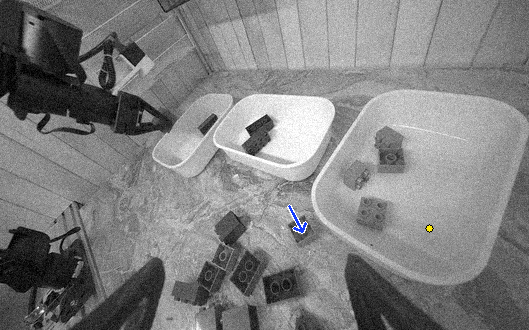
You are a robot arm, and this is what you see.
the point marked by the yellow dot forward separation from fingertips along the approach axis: 10.9 centimeters
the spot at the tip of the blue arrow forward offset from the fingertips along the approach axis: 14.6 centimeters
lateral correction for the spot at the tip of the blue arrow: right
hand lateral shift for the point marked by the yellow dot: right: 22.9 centimeters
